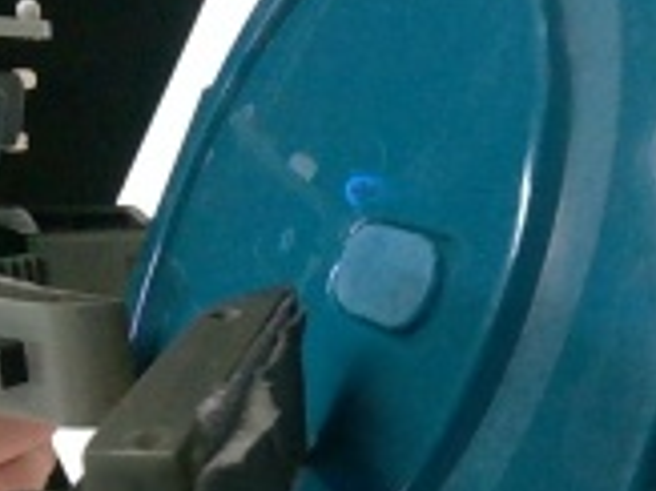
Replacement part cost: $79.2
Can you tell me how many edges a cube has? A cube has 12 edges.
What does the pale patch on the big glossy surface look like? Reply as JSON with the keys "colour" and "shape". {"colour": "light blue", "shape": "square with rounded corners"}
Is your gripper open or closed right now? My gripper is open, with a gap between its two fingers.
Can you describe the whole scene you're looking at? A large, shiny teal object with a curved raised rim fills most of my view, and it has a light blue patch and a small bright blue mark on it. My grey gripper fingers come in from the lower left, one with a scuffed tip. Behind them, the upper left is mostly black with a bright white strip.
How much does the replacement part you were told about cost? The replacement part costs $79.2.
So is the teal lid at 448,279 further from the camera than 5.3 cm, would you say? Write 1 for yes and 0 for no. 1
